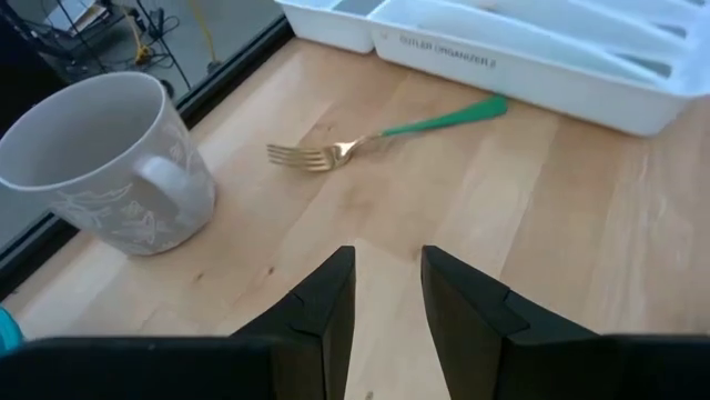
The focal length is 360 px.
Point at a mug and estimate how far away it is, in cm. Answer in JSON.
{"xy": [105, 167], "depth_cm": 19.0}
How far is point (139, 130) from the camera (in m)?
0.262
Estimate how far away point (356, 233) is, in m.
0.251
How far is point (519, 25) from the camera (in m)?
0.323
